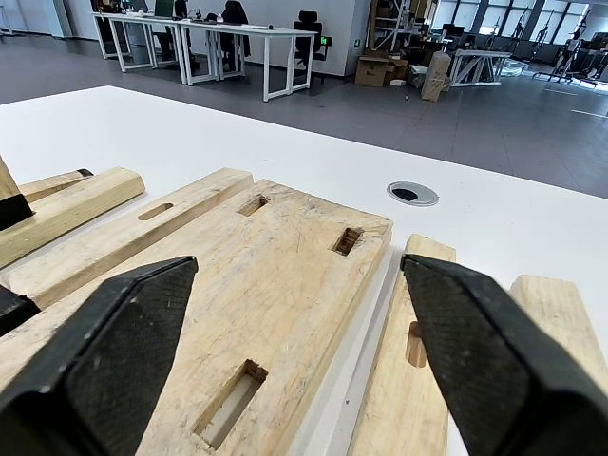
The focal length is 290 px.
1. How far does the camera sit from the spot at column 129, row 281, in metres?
0.070 m from the camera.
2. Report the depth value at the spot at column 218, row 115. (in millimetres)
The camera is 534 mm from the spot at column 218, row 115.
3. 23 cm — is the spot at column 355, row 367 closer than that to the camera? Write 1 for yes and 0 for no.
1
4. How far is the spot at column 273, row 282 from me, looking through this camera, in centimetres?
It's roughly 18.2 cm from the lens.
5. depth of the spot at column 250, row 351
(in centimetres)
Estimated at 14.3 cm.
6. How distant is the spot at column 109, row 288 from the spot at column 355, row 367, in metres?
Close to 0.140 m.
